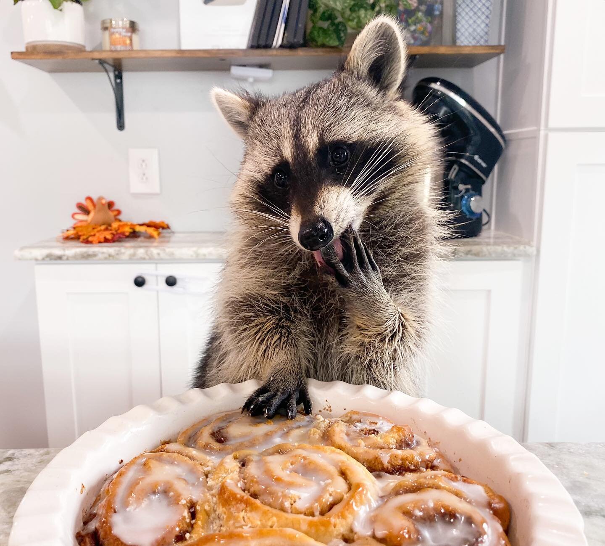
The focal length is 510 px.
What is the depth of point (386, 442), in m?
0.741
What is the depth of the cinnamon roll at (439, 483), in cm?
63.0
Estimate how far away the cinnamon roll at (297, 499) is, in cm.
61.2
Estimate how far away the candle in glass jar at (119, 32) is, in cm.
221.1
